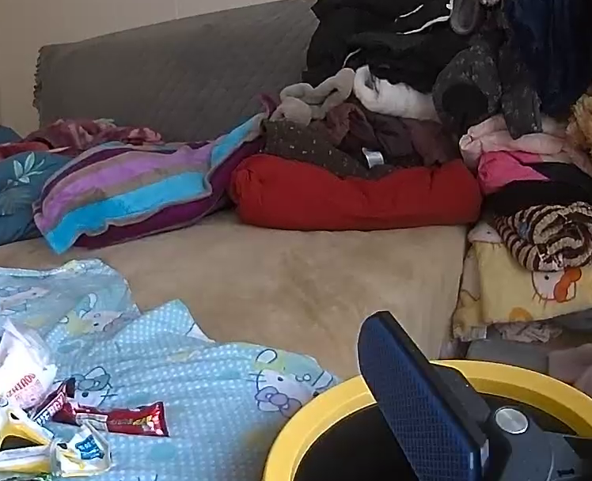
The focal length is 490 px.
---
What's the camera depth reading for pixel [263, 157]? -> From the viewpoint of this photo, pixel [263, 157] is 39 inches away.
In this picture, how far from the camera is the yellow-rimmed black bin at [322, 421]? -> The distance from the camera to the yellow-rimmed black bin at [322, 421] is 14 inches.
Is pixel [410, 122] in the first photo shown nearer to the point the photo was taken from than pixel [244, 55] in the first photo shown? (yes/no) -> yes
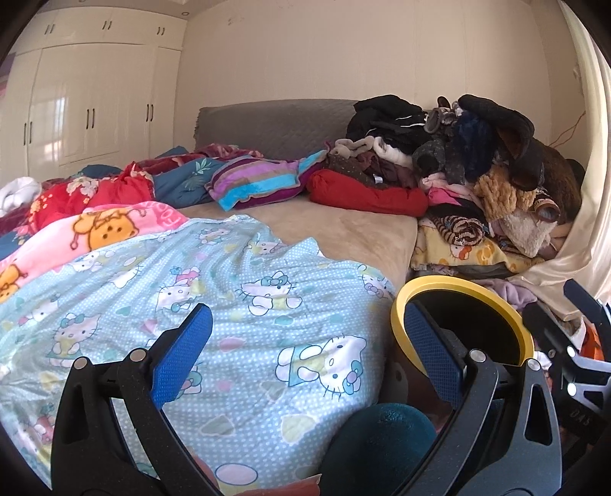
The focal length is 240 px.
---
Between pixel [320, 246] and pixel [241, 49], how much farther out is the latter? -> Behind pixel [320, 246], at a greater camera distance, sits pixel [241, 49], by 46 inches.
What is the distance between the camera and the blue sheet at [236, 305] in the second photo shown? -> The picture puts the blue sheet at [236, 305] in the second photo shown at a depth of 13 inches.
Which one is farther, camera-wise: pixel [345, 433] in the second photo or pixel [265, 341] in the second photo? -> Of pixel [345, 433] in the second photo and pixel [265, 341] in the second photo, the one farther from the camera is pixel [265, 341] in the second photo.
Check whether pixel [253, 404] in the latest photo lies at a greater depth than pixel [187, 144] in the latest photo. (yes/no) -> no
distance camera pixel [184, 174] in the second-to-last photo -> Relative to the camera, pixel [184, 174] in the second-to-last photo sits at a depth of 40 inches.
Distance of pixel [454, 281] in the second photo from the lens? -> Along the camera's viewing axis, pixel [454, 281] in the second photo is 16 inches out.
